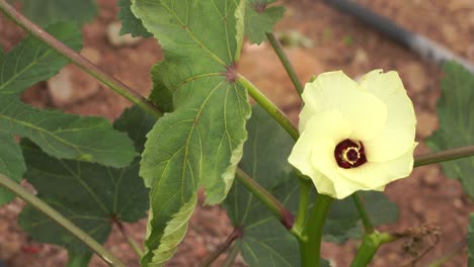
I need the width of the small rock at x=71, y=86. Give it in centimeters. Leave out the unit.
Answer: 4
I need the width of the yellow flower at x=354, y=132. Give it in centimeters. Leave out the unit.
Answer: 7
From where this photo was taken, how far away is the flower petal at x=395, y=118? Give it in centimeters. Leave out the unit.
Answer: 68
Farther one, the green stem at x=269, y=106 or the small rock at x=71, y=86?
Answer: small rock
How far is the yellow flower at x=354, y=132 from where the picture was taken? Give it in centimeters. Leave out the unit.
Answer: 69
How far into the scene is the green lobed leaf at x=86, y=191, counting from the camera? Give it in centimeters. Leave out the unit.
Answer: 87
